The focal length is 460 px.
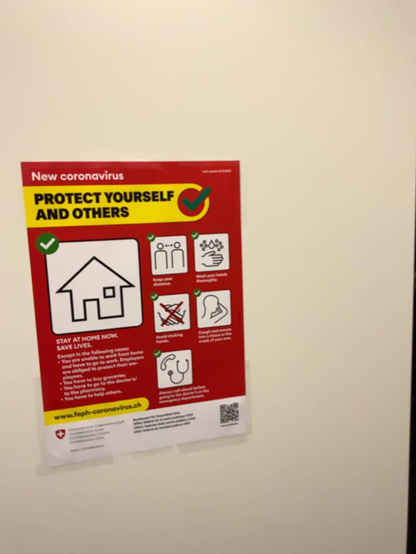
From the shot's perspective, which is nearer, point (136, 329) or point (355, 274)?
point (136, 329)

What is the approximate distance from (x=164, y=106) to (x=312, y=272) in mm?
332

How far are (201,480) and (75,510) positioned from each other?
7.5 inches

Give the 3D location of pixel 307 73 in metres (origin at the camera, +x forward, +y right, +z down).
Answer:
(0.67, 0.15, -0.29)

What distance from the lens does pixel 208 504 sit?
2.38 ft

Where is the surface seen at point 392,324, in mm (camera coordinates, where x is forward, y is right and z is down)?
(772, 312, 91)

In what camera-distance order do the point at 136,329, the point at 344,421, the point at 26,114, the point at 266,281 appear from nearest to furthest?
the point at 26,114, the point at 136,329, the point at 266,281, the point at 344,421

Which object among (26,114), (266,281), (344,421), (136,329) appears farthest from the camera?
(344,421)

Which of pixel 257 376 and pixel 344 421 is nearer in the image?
pixel 257 376

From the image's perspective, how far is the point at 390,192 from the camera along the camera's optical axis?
29.0 inches

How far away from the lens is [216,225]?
67 centimetres

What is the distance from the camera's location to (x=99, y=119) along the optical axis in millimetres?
606

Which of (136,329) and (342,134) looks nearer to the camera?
(136,329)

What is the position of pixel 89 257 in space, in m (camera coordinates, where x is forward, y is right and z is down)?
(0.63, -0.16, -0.02)

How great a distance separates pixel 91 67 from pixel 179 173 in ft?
0.58

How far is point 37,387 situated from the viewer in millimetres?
629

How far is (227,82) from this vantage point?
25.4 inches

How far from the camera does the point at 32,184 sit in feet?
1.95

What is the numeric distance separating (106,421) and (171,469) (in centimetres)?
13

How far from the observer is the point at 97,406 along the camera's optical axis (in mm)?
654

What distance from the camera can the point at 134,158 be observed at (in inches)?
24.7

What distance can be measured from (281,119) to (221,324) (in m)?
0.32

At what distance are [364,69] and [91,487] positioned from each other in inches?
29.3
